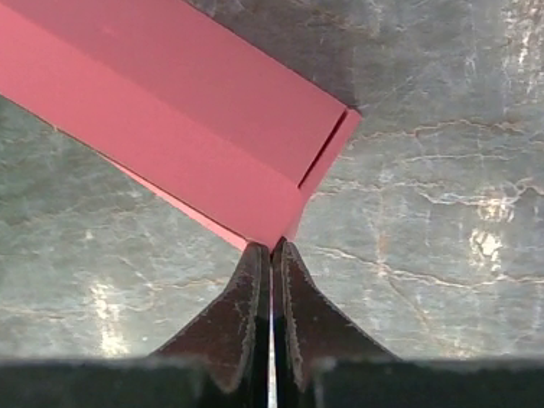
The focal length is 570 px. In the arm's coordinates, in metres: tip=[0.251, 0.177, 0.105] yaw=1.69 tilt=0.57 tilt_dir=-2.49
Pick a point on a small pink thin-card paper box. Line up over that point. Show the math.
Small pink thin-card paper box: pixel (61, 29)
Where the gripper would land: (285, 230)
Error right in the picture ≈ -0.070 m
Error up in the picture ≈ 0.054 m
Picture right, in the arm's axes = (cos(yaw), sin(yaw)) = (cos(1.69), sin(1.69)) = (-0.119, 0.993)
Picture up, in the arm's axes = (-sin(yaw), cos(yaw)) = (-0.993, -0.119)
Move = error right · picture right + error up · picture up = -0.070 · (-0.119, 0.993) + 0.054 · (-0.993, -0.119) = (-0.045, -0.076) m
Goal = tip + move = (0.251, 0.177) + (-0.045, -0.076) = (0.206, 0.101) m
Length of the move = √((-0.045)² + (-0.076)²) = 0.088 m
Lined up already (within 0.02 m)? 0.088 ≥ 0.02, so no
